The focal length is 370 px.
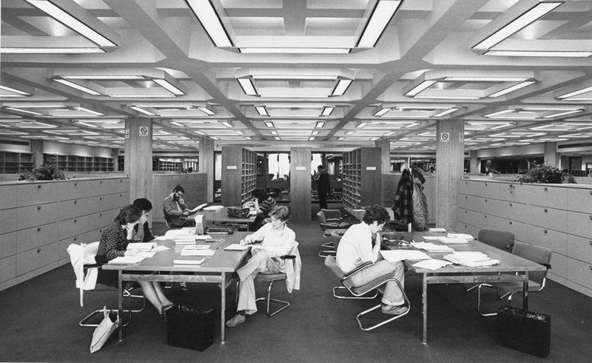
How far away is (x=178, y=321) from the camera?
11.9 feet

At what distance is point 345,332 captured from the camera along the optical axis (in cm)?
407

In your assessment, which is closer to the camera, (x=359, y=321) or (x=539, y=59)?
(x=359, y=321)

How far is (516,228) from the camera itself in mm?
7078

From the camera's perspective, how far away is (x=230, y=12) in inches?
172

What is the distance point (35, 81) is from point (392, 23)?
6175 millimetres

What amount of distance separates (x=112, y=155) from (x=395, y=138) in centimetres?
1959

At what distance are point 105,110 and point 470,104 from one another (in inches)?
353

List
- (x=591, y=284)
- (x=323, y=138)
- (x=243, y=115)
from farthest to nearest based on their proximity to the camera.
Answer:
1. (x=323, y=138)
2. (x=243, y=115)
3. (x=591, y=284)

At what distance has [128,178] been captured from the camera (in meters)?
9.97

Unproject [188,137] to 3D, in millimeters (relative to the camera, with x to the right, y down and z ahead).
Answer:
(-4946, -2023, 17016)

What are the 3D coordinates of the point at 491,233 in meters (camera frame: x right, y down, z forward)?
(2.83, 0.75, 5.35)

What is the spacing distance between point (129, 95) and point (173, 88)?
1.47 meters

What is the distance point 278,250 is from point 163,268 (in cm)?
141

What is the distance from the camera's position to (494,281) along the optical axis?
12.3 feet

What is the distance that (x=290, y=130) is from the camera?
44.9 ft

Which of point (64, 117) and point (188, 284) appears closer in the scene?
point (188, 284)

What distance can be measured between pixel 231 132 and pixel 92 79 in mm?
8645

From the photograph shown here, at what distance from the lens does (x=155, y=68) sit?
20.0ft

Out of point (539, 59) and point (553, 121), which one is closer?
point (539, 59)

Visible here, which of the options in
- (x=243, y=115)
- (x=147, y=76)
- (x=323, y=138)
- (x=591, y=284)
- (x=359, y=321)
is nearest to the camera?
(x=359, y=321)

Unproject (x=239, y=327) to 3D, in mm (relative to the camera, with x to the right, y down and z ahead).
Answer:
(-638, 1638, 4172)

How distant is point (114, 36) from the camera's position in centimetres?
460
